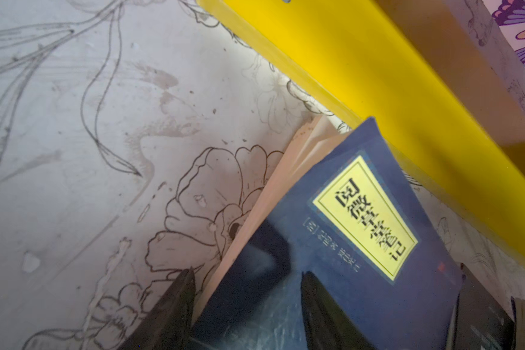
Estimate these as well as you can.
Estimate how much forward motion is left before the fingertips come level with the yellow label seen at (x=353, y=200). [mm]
32 millimeters.

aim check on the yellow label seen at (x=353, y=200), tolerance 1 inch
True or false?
False.

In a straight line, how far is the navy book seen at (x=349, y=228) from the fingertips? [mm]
67 millimeters.

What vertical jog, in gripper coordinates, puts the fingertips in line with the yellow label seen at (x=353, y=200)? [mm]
Up 21 millimeters.

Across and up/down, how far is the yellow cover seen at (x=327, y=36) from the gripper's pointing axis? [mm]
Right 59 millimeters, up 101 millimeters.

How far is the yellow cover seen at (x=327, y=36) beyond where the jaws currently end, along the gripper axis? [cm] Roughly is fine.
10 centimeters.

